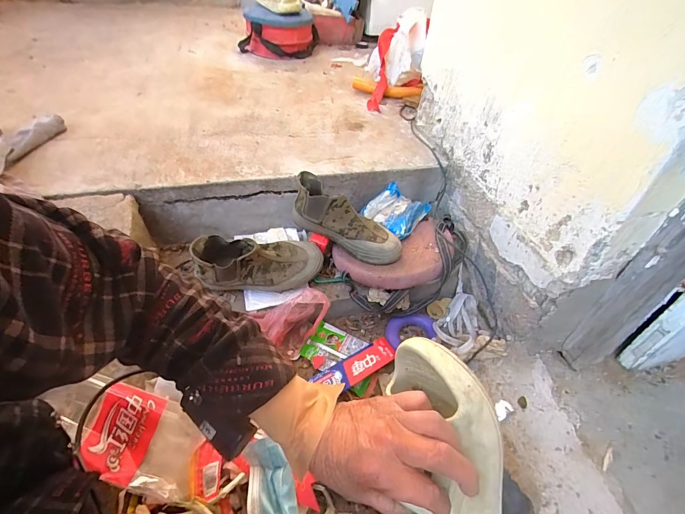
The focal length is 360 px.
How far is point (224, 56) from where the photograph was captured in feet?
4.27

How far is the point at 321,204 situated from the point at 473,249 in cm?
34.7

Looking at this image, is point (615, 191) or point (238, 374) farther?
point (615, 191)

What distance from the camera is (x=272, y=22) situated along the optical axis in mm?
1256

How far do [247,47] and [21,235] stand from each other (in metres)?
1.37

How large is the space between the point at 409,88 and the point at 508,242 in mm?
650

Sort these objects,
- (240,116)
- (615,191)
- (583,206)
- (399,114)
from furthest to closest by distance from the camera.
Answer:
(399,114) → (240,116) → (583,206) → (615,191)

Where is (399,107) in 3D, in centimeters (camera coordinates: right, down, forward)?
(16.9, -44.5, 106.1)

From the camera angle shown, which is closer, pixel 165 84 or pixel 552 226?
pixel 552 226

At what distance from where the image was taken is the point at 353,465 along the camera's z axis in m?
0.26

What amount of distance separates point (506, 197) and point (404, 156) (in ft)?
0.91

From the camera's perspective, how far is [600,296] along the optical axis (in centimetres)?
55.8

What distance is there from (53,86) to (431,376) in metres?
1.19

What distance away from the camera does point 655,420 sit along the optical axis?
57.0cm

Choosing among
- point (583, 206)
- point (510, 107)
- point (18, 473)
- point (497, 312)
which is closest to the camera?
point (18, 473)

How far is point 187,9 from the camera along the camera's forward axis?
1.62m

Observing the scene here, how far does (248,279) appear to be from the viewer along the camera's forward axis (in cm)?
66.6

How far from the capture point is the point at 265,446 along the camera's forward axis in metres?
0.46

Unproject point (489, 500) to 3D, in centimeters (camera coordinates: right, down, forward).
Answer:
(11.6, 19.3, 28.2)

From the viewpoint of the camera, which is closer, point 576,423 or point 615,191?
point 615,191

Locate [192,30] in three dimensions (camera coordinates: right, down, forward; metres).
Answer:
(-0.620, -0.938, 1.479)

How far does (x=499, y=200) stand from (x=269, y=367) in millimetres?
548

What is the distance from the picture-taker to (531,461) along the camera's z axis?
544 mm
